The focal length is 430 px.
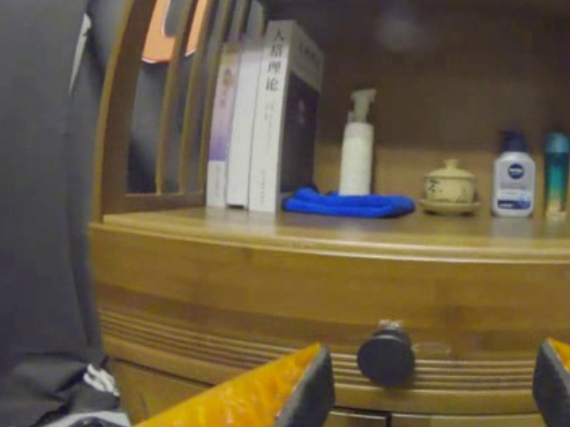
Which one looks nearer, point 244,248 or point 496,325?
point 496,325

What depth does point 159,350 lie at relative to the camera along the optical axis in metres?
0.364

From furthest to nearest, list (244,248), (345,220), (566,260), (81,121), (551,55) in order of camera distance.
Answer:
1. (81,121)
2. (551,55)
3. (345,220)
4. (244,248)
5. (566,260)

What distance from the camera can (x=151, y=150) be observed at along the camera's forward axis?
1092 mm

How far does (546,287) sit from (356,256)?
137 mm

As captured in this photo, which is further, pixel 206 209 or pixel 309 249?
pixel 206 209

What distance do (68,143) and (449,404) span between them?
1262 mm

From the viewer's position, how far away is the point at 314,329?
0.315 meters

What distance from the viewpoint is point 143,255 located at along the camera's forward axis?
1.182 ft

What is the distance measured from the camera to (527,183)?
53.8 centimetres

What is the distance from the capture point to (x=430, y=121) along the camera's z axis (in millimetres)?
614

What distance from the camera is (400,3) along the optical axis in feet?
1.935

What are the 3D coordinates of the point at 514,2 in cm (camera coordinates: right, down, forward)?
(31.8, -36.7, 50.7)

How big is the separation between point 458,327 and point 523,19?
1.899 feet

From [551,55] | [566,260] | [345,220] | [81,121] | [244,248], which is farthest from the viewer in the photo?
[81,121]

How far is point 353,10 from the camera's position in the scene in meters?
0.637

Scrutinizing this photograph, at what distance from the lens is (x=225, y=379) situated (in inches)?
13.56

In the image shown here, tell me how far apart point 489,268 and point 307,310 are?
0.136m

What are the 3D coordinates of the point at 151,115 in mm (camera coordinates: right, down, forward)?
(-368, -277, 1082)

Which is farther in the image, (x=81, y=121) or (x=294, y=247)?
(x=81, y=121)

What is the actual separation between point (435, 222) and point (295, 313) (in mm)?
241

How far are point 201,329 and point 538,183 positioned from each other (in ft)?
1.715

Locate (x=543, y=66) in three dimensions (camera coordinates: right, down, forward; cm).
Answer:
(38.5, -26.3, 54.4)
